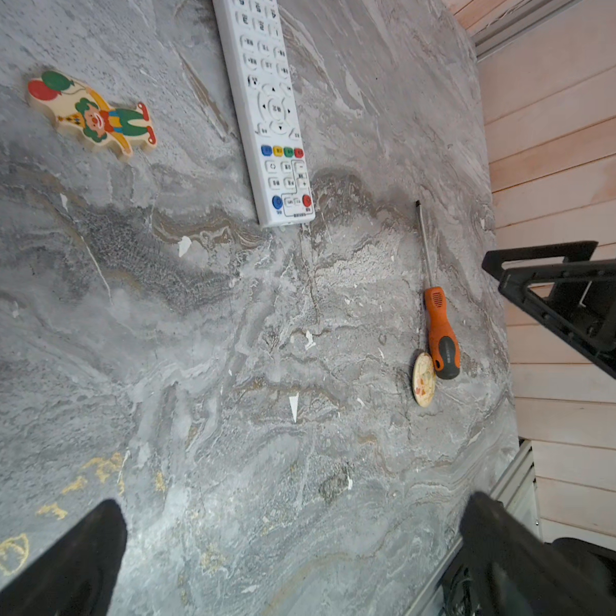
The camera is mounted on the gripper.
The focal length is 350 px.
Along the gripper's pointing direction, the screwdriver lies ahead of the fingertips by 27 cm.
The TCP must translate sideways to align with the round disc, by 15 cm to the right.
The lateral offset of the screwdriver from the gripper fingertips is 18 cm to the right.
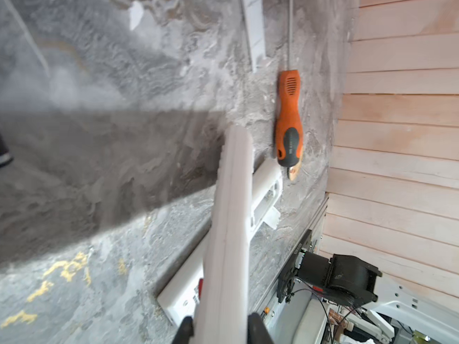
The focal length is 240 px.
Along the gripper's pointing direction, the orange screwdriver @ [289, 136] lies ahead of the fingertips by 21 cm.
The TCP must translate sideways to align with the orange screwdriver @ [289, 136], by 8 cm to the right.
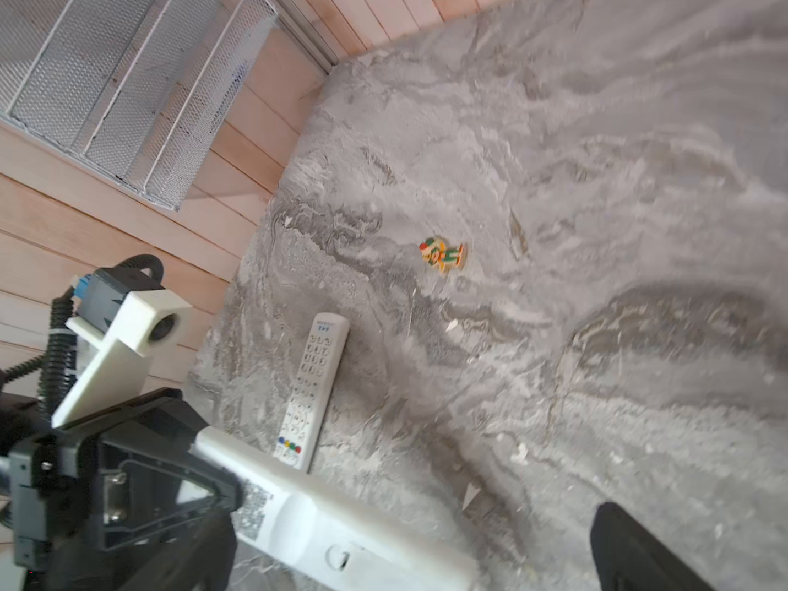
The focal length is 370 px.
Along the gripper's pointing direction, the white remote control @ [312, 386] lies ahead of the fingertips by 26 cm.
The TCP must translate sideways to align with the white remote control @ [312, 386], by 10 cm to the left.
